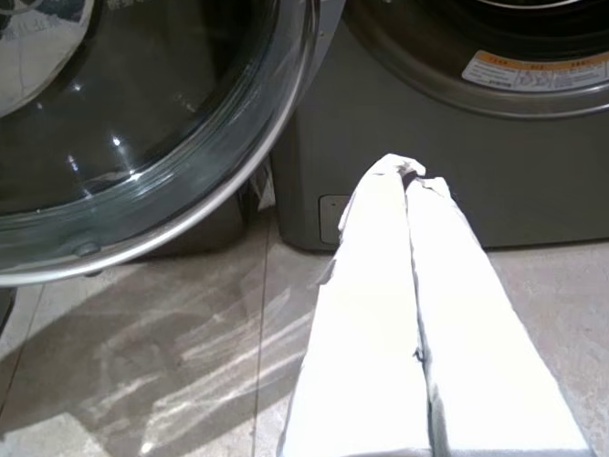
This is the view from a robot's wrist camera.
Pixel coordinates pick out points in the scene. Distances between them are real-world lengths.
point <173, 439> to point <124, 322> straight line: 19.4 centimeters
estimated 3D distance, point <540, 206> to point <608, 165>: 10.5 centimeters
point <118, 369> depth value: 82.9 centimeters
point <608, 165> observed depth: 77.4 centimeters
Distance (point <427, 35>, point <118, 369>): 59.0 centimeters
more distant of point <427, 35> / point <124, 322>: point <124, 322>
